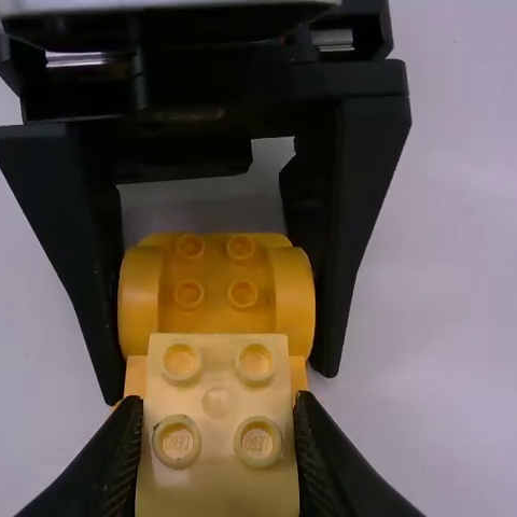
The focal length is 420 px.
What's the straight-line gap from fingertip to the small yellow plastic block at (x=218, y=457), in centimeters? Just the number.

1.1

